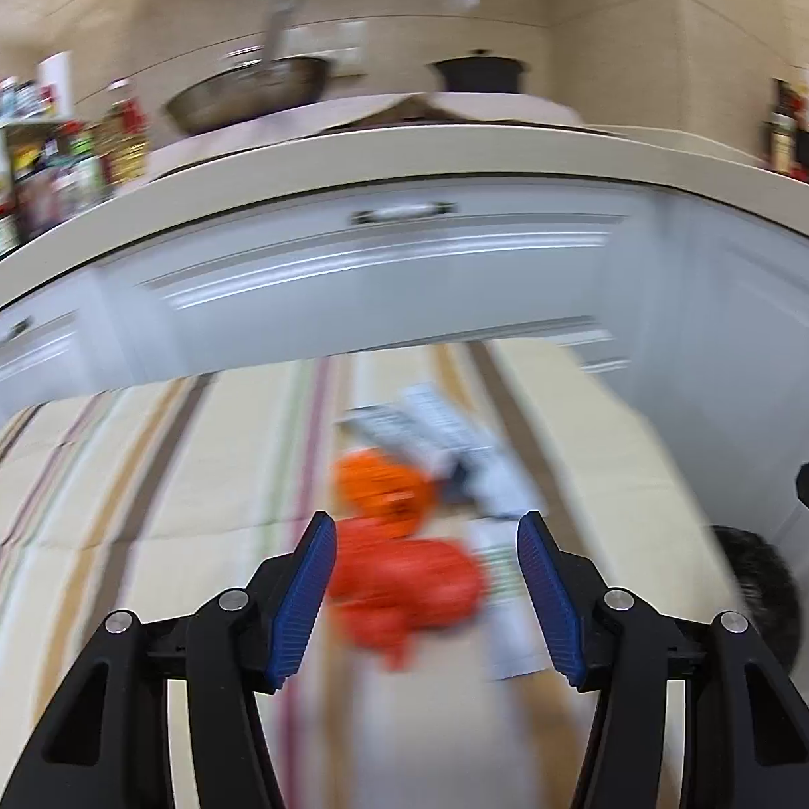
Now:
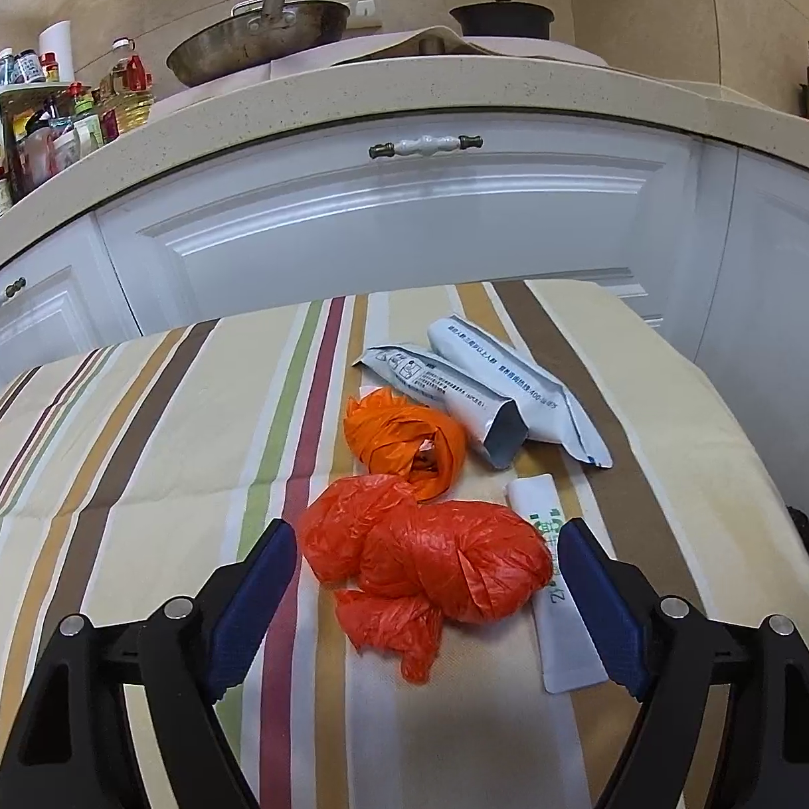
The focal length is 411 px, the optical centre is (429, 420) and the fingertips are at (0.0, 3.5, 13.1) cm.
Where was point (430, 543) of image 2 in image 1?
[407, 568]
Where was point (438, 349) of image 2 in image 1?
[411, 413]
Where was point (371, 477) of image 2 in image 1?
[359, 520]
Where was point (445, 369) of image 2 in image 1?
[417, 431]
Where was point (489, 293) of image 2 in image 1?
[456, 355]
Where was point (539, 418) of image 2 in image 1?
[489, 473]
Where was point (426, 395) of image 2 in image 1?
[402, 453]
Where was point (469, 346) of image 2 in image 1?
[437, 411]
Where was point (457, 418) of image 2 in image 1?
[426, 473]
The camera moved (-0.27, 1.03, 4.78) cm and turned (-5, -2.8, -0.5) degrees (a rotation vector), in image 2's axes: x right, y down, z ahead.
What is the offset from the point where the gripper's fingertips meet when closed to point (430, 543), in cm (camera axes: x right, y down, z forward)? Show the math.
Same point in image 1: (407, 568)
Lens distortion: too large to triangulate
Depth by eye ≈ 11.5 cm
Right of the camera = (x − centre x) × depth / focal length = (430 − 429) × 11.5 / 411 = 0.0 cm
Down from the camera = (y − centre y) × depth / focal length = (543 − 420) × 11.5 / 411 = 3.4 cm
From the fingertips = (right, down, depth) − fingertips = (0.0, 3.4, 11.5) − (0.0, 3.5, 13.1) = (0.0, -0.1, -1.6) cm
Between the fingers? yes
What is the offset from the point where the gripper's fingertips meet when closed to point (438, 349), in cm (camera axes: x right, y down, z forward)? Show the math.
Same point in image 1: (411, 413)
Lens distortion: small
Corrected for the turn = (411, 413) rotated by (5, 2.8, 0.5) degrees = (431, 377)
Shift in y = 377 − 349 = 28 px
Pixels from centre = 377 − 420 = -43 px
Depth = (focal length × move down − pixels from centre × move ahead) / shift = (411 × 1.03 − (-43) × 4.78) / 28 = (423.33 − (-205.54)) / 28 = 628.87 / 28 = 22.5 cm
Right of the camera = (x − centre x) × depth / focal length = (438 − 429) × 22.5 / 411 = 0.5 cm
Down from the camera = (y − centre y) × depth / focal length = (349 − 420) × 22.5 / 411 = -3.9 cm
From the fingertips = (right, down, depth) − fingertips = (0.5, -3.9, 22.5) − (0.0, 3.5, 13.1) = (0.5, -7.4, 9.4) cm
Between the fingers? no
